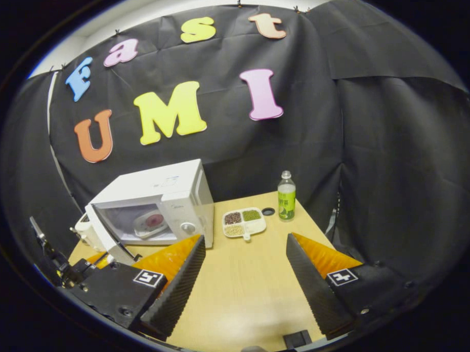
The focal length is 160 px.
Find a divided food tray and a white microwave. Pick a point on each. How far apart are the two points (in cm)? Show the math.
Divided food tray: pixel (239, 227), depth ≈ 57.5 cm
White microwave: pixel (150, 210), depth ≈ 63.0 cm
Difference across the image ≈ 40.2 cm
Depth difference = 63.0 − 57.5 = 5.5 cm
Straight-line distance = √(difference across the image² + depth difference²) = √(40.2² + 5.5²) = 40.6 cm
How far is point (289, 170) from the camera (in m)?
0.882
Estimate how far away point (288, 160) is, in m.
0.862
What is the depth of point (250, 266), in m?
0.408
